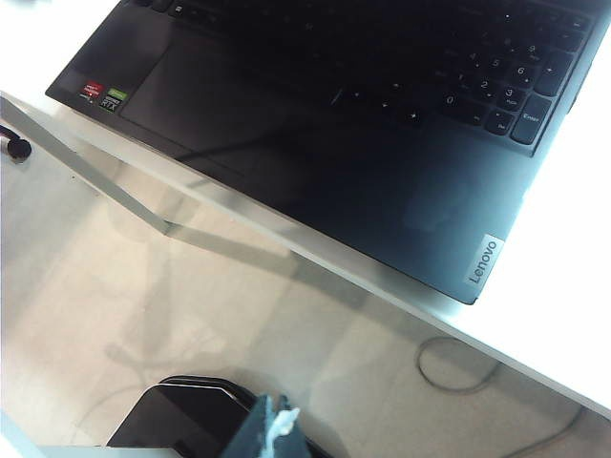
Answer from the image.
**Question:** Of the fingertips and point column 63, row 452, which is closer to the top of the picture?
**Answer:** the fingertips

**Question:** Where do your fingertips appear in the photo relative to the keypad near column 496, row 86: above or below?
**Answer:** below

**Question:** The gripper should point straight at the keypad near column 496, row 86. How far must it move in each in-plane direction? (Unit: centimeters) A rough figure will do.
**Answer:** right by 12, up by 1

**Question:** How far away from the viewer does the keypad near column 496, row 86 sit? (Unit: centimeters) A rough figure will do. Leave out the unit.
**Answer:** 28

